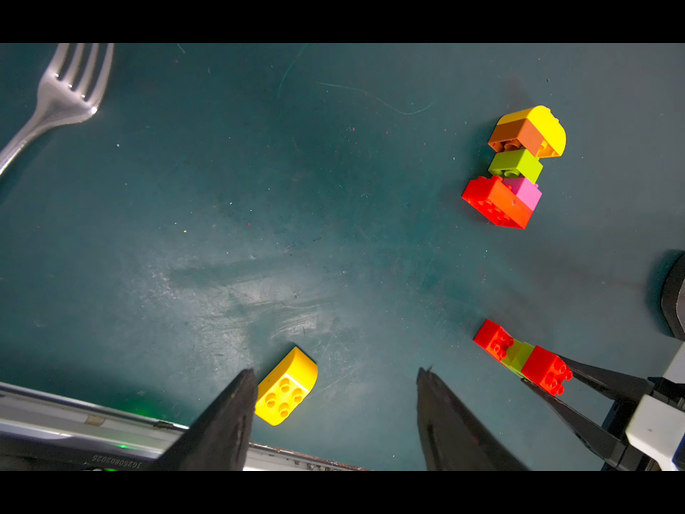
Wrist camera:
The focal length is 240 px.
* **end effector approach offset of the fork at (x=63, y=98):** 10.3 centimetres
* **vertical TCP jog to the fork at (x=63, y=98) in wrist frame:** 10.0 centimetres up
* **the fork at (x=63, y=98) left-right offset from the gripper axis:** 16.4 centimetres to the left
